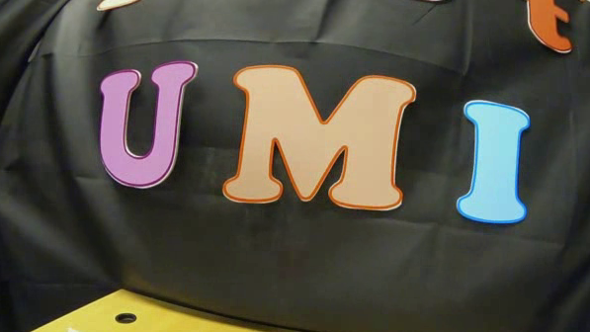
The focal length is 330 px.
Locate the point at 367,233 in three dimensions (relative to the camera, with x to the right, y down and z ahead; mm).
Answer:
(142, 151, 605)

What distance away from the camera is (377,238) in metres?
0.601

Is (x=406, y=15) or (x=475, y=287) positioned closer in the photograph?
(x=475, y=287)

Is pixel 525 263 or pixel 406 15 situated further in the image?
pixel 406 15

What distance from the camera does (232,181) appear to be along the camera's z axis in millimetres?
641

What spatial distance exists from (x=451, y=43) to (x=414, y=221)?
1.570 feet

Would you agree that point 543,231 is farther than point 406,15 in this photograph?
No

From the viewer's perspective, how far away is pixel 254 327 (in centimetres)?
65.2

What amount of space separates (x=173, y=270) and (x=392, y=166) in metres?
0.562

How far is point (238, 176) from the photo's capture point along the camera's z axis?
64.0 cm

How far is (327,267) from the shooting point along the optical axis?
616 mm

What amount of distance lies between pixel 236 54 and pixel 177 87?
0.476 ft

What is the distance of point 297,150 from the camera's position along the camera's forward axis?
2.056 ft

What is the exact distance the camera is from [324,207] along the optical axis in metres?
0.621

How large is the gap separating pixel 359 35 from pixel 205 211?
0.542m

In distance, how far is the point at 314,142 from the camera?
62.5 centimetres

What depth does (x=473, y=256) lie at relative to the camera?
0.558m

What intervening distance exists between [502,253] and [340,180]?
0.393 metres

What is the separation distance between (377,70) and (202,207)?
0.487 metres

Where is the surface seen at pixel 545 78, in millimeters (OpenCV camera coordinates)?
(600, -303, 602)

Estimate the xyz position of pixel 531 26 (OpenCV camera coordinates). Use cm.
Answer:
(59.6, -50.0, 62.3)
